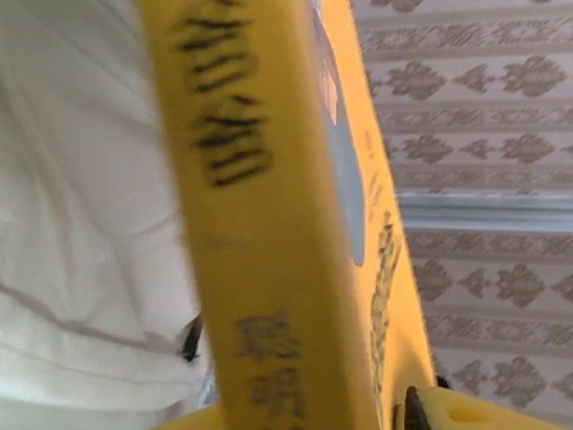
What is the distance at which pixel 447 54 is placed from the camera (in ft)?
1.972

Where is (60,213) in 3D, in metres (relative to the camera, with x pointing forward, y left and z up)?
(0.303, 0.118, 0.001)

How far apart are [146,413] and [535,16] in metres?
0.498

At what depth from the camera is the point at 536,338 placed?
744 millimetres

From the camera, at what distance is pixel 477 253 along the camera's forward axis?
2.739 ft

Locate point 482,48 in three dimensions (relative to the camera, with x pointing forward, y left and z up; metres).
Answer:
(0.581, -0.214, 0.181)

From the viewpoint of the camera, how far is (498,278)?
80.5cm

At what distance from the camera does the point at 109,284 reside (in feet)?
1.100

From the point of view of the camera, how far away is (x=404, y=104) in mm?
691

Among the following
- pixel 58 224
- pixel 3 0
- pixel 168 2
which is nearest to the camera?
pixel 168 2

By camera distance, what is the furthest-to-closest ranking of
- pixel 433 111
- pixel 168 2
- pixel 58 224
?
pixel 433 111 → pixel 58 224 → pixel 168 2

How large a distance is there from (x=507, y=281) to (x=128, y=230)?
24.68 inches

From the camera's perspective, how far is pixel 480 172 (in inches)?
31.09

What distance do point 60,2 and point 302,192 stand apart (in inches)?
10.94

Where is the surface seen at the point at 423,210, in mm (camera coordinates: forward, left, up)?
(877, -221, 7)

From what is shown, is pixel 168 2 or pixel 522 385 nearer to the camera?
pixel 168 2

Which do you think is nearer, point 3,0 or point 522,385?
point 3,0

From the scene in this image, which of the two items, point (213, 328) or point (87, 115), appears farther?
point (87, 115)

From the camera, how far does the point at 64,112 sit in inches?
11.57

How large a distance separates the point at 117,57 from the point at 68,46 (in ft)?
0.098

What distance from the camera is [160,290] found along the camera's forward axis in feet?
1.213

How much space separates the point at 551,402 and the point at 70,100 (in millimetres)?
684

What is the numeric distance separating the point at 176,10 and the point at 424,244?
2.814ft
